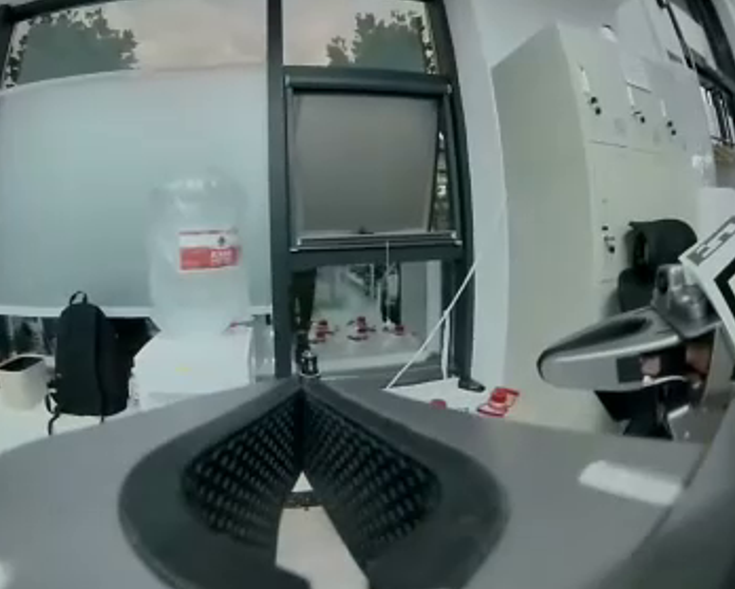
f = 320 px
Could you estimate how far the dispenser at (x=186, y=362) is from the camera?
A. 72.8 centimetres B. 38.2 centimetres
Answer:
A. 72.8 centimetres
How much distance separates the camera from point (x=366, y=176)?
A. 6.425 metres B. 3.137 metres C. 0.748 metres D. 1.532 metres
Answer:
D. 1.532 metres
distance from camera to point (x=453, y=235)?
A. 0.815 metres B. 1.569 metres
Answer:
B. 1.569 metres
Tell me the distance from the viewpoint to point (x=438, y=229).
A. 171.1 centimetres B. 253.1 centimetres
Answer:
A. 171.1 centimetres
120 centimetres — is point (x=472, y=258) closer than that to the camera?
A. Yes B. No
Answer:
B. No
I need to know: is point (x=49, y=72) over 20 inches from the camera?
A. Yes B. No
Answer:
A. Yes
